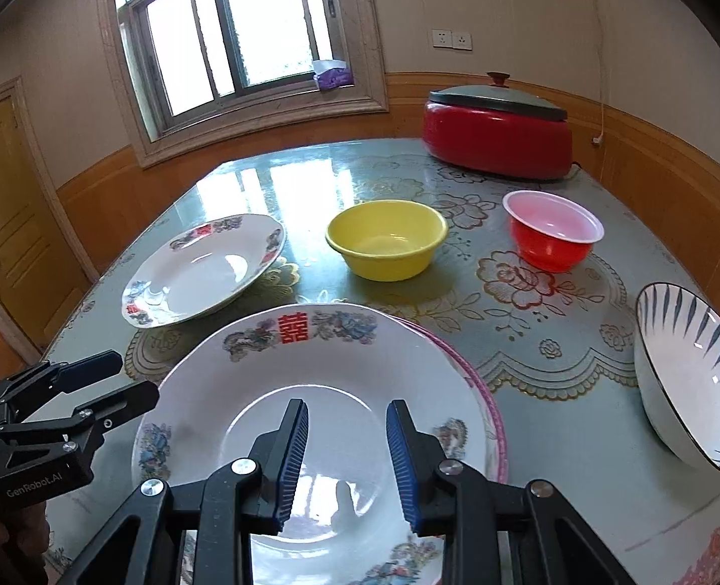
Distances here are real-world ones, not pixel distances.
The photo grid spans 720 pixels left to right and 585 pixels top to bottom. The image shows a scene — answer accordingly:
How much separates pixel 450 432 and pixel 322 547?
0.094 metres

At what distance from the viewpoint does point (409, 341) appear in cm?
18.1

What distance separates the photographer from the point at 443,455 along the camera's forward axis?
0.266ft

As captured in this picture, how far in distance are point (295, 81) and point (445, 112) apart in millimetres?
1120

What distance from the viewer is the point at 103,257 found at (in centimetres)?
183.2

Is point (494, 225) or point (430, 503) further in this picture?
point (494, 225)

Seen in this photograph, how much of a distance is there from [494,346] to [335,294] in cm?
15.1

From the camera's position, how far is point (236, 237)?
362 mm

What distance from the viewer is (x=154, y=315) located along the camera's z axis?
263 mm

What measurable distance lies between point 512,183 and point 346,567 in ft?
1.899

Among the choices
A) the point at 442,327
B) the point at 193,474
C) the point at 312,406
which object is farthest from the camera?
the point at 442,327

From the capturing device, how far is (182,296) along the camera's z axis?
308 millimetres

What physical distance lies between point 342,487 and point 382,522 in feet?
0.107

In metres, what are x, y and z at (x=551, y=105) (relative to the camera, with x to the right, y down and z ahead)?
(0.366, -0.369, 0.424)

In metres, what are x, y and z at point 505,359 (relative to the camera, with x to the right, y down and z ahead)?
(0.113, 0.049, 0.215)

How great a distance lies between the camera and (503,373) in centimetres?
20.6

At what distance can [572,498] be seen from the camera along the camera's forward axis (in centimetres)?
12.5

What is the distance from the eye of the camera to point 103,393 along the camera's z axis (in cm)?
22.1

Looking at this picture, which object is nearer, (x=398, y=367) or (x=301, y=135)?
(x=398, y=367)

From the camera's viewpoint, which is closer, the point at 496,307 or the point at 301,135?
the point at 496,307

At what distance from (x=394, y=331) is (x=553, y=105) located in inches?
22.62

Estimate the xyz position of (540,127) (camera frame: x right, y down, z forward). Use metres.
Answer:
(0.316, -0.299, 0.419)

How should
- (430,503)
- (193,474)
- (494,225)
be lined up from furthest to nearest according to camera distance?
(494,225) → (193,474) → (430,503)
